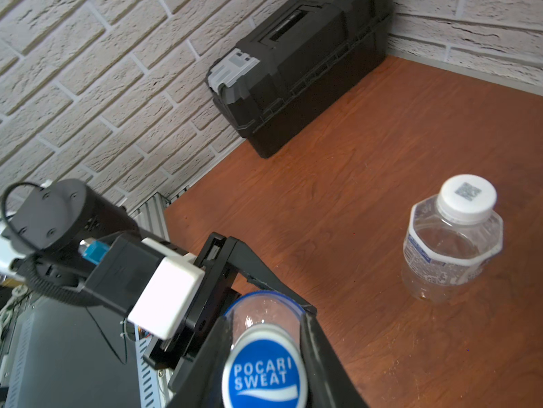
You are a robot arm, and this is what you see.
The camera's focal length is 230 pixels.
the blue cap near (266,374) range from camera	7cm.
closest between the point at (435,132) and the white bottle near (454,247)	The white bottle near (454,247).
camera distance difference the point at (527,60) vs the point at (374,388)	9cm.
Distance (the blue cap near (266,374), the white bottle near (454,247))	18cm.
the point at (165,100) range from camera	56cm.
closer to camera (the point at (391,385) vs the point at (196,72))	The point at (391,385).
depth of the point at (304,342)	8cm.
